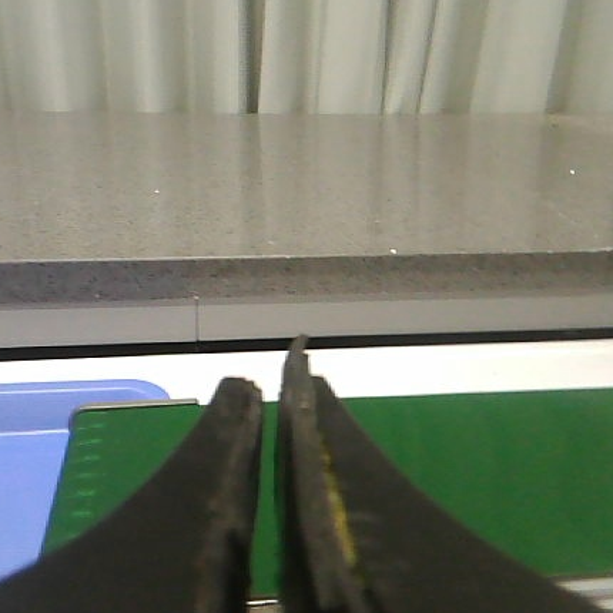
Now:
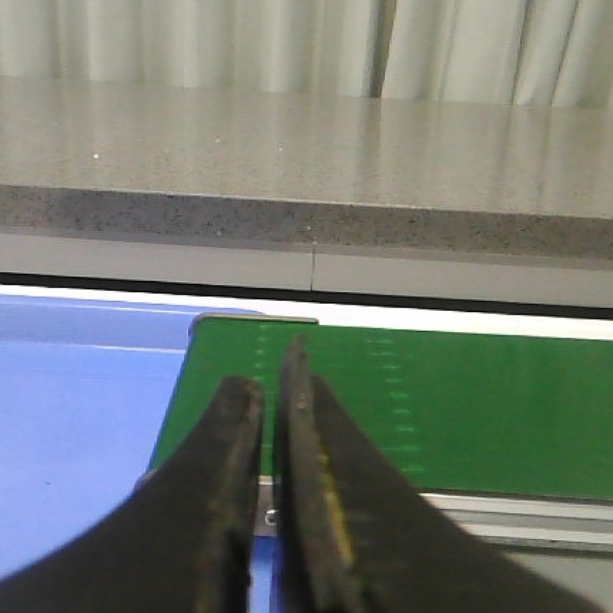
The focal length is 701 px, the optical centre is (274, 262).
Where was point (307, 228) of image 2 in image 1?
[186, 284]
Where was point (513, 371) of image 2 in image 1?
[381, 440]
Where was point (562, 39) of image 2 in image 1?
[424, 50]
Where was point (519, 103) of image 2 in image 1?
[389, 112]
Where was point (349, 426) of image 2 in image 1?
on the gripper
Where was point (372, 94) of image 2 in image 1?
[249, 109]
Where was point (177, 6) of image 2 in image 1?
[40, 29]
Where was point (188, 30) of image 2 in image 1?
[54, 53]
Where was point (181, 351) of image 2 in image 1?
[64, 435]
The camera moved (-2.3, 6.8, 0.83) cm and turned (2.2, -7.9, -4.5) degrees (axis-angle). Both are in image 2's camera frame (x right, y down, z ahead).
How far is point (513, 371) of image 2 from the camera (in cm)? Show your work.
Match in image 1: (381, 440)
Lens distortion: small
Without the rotation = (381, 440) rotated by (-2.2, 7.9, 4.5) degrees = (468, 487)
Disparity in y = 487 - 371 = 116 px
Pixels from centre = 487 - 262 = 225 px
Depth = (focal length * move down - pixels from centre * move ahead) / disparity = (701 * 6.8 - 225 * 0.83) / 116 = (4766.8 - 186.75) / 116 = 4580.05 / 116 = 39.5 cm
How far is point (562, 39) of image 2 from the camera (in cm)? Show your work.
Match in image 1: (424, 50)
Lens distortion: small
Without the rotation = (424, 50) rotated by (-2.2, 7.9, 4.5) degrees = (542, 87)
Disparity in y = 87 - 39 = 48 px
Pixels from centre = 87 - 262 = -175 px
Depth = (focal length * move down - pixels from centre * move ahead) / disparity = (701 * 6.8 - (-175) * 0.83) / 48 = (4766.8 - (-145.25)) / 48 = 4912.05 / 48 = 102.3 cm
